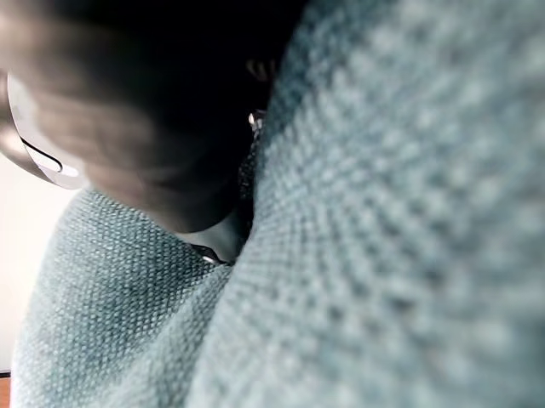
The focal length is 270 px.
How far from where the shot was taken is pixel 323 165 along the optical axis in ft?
0.188

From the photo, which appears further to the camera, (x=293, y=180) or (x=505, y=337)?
(x=293, y=180)

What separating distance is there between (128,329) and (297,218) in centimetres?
6.8

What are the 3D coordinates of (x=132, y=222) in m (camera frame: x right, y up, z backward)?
(-0.043, -0.002, -0.091)

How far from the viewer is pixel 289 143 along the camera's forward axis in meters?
0.064

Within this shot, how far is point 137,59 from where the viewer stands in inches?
1.89

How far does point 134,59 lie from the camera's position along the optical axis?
4.8cm

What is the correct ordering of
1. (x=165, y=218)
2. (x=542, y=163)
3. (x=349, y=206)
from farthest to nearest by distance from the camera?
(x=165, y=218) > (x=349, y=206) > (x=542, y=163)

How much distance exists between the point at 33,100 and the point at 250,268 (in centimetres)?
6.4

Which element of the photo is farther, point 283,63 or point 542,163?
point 283,63

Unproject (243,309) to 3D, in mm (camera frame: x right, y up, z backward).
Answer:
(-4, -23, -67)

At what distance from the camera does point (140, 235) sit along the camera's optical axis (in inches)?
3.55

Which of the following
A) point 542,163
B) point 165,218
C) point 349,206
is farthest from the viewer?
point 165,218

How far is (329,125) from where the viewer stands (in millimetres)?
55

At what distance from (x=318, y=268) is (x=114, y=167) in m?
0.054

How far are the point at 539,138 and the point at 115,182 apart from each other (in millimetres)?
81

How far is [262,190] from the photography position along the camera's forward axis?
0.249 ft

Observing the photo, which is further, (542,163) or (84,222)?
(84,222)

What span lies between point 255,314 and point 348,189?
0.116 feet

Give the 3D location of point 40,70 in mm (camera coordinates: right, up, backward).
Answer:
(-41, 27, -50)

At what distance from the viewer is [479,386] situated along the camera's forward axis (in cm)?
3.3

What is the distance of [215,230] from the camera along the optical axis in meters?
0.081

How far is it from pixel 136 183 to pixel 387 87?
60 mm
